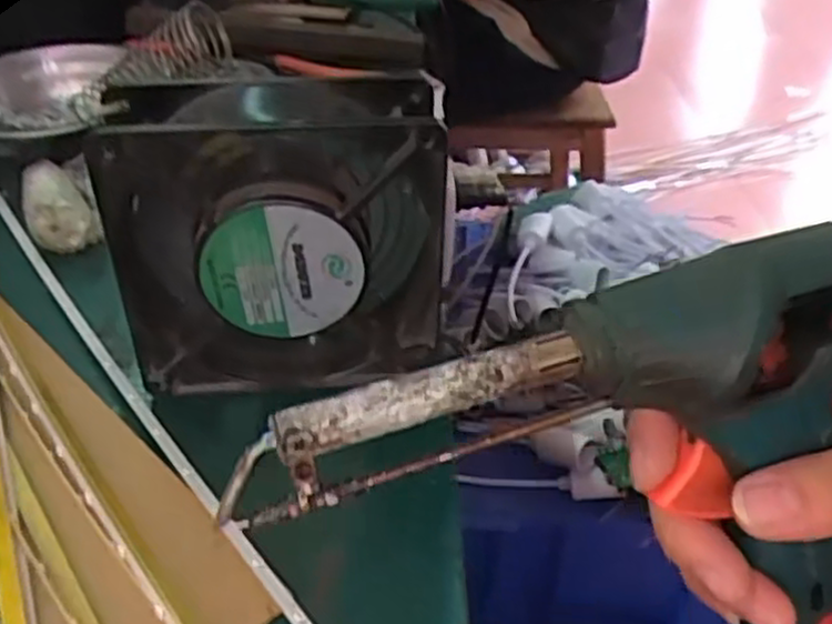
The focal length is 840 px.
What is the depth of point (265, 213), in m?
0.299
